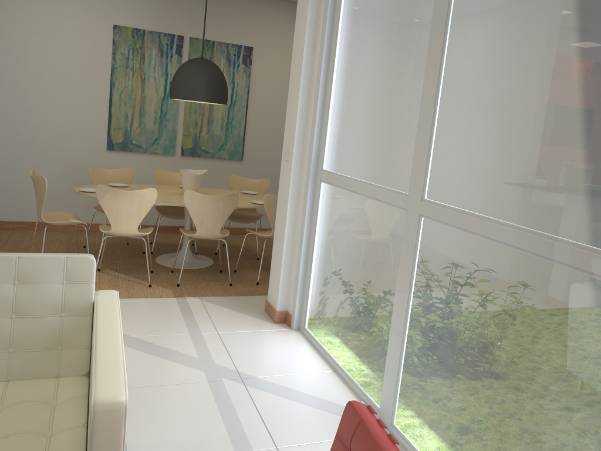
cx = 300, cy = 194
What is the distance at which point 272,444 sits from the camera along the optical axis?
2.57 m

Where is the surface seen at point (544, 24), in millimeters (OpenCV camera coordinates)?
(922, -642, 1959)

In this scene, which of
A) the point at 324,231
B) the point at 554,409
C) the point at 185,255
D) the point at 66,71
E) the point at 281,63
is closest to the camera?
the point at 554,409

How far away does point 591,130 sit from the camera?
1.75 meters

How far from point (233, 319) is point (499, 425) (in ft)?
8.04

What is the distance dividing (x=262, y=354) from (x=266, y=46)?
14.9 ft

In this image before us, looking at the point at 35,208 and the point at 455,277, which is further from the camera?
the point at 35,208

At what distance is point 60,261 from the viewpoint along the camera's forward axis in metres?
2.19

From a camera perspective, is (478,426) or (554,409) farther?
(478,426)

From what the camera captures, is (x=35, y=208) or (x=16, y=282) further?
(x=35, y=208)

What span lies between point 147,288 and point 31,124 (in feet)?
9.26

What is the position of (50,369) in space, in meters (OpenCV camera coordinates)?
(-1.02, 0.71, 2.12)

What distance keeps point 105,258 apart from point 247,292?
167 centimetres

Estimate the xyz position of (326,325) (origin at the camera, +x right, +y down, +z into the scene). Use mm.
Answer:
(179, 911, 3635)

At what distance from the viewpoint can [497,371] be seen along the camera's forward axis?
6.87 feet

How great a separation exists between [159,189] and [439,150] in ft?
12.7

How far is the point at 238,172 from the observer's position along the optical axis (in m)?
7.06

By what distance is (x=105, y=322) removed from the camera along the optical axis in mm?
2007

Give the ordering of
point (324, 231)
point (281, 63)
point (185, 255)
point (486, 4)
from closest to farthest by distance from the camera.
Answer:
point (486, 4), point (324, 231), point (185, 255), point (281, 63)

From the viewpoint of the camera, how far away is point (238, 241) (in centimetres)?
683

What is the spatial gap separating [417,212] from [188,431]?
1597 millimetres

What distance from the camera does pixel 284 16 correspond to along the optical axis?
6.94 meters

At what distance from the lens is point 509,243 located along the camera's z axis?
6.73 ft
